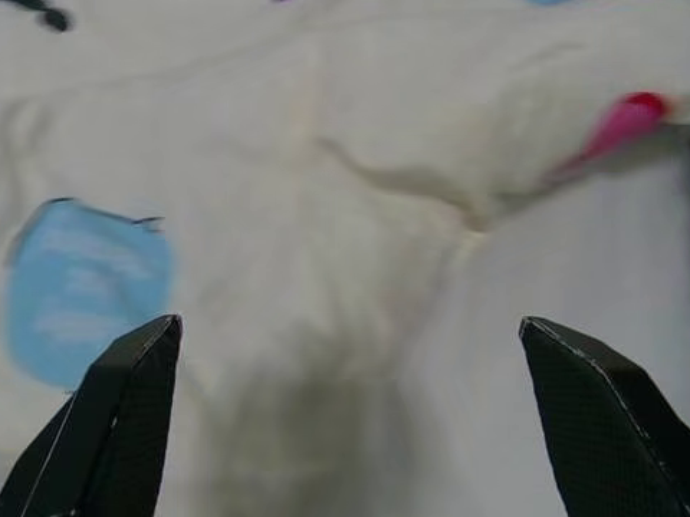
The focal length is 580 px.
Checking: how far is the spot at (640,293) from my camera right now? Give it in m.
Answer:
0.369 m
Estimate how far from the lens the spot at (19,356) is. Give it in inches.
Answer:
9.7 in
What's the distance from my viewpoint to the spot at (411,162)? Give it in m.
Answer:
0.285 m
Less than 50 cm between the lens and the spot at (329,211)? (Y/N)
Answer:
Y
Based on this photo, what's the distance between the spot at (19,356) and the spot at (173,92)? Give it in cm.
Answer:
15.7 cm
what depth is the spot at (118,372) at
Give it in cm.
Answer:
8.4 cm
